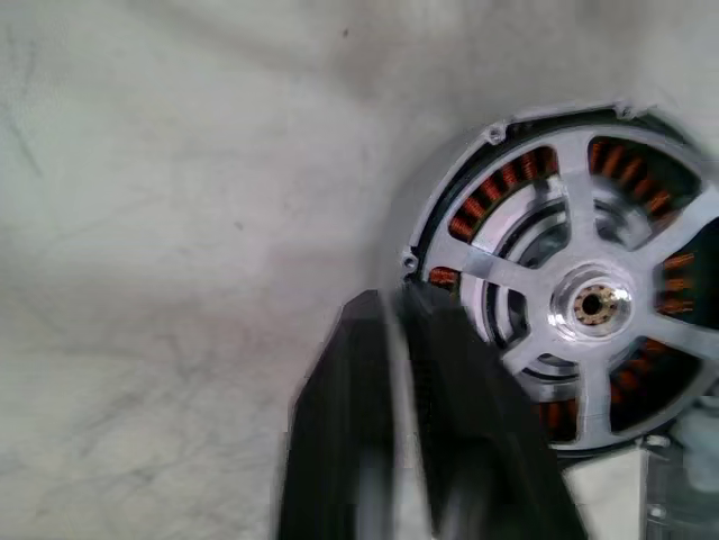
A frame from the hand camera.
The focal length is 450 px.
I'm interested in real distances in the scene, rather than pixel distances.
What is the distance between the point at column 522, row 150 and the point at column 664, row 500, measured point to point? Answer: 3.9in.
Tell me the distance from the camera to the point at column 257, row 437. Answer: 5.4in.
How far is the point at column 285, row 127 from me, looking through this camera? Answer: 4.8in.
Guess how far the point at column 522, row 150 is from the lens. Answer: 3.9in.
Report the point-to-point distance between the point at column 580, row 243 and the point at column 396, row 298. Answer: 1.7in.
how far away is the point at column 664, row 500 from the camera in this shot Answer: 4.5in.
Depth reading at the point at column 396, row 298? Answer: 4.1in.
